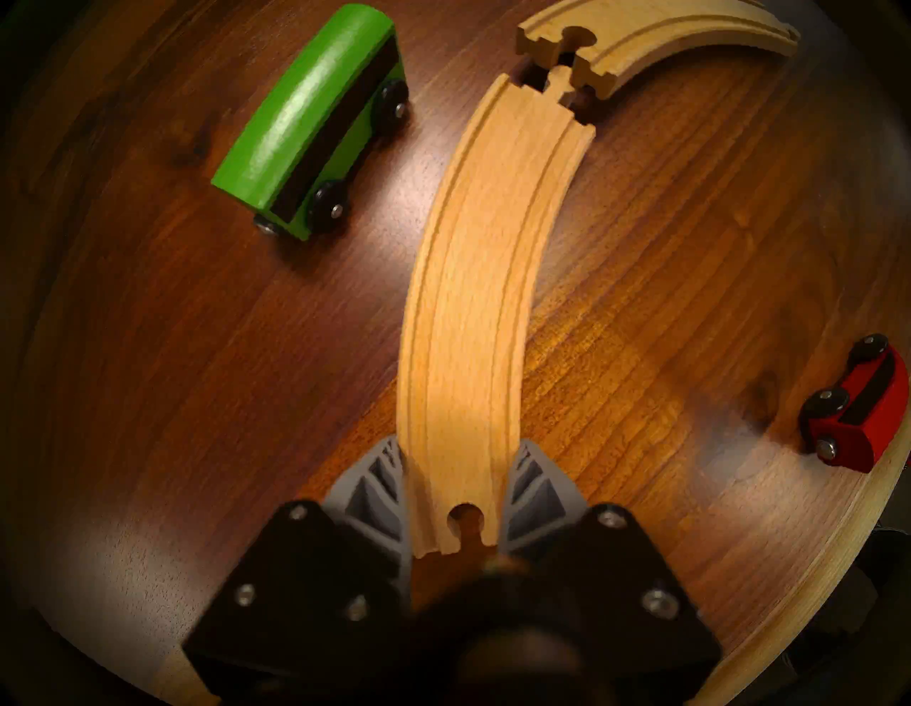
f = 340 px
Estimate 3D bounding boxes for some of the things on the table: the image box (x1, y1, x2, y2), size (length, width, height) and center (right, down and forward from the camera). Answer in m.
- green toy train car: [211, 4, 408, 240]; [0.073, 0.028, 0.037]; [-0.040, -0.071, 0.104] m

